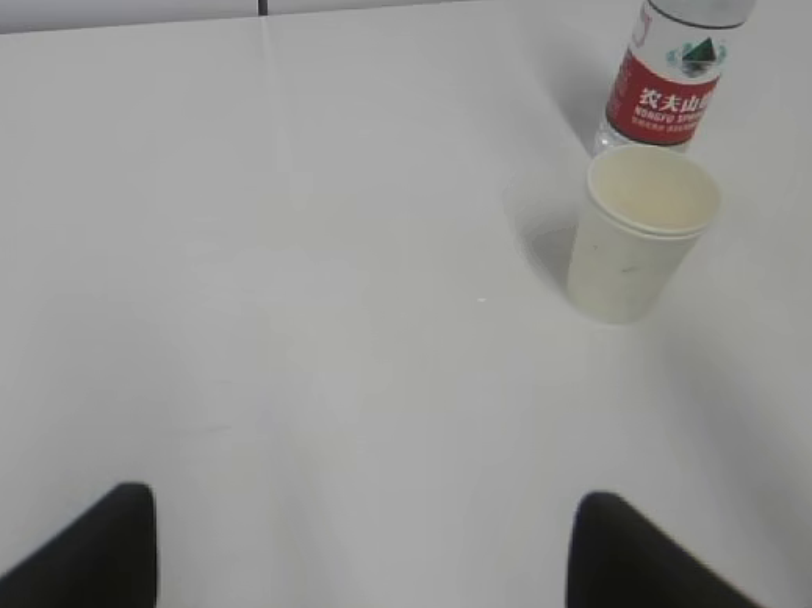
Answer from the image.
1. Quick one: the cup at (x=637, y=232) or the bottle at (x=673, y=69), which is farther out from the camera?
bottle
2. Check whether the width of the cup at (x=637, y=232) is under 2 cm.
No.
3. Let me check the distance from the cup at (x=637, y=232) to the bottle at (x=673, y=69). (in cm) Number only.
15.4
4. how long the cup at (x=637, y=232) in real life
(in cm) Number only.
10.0
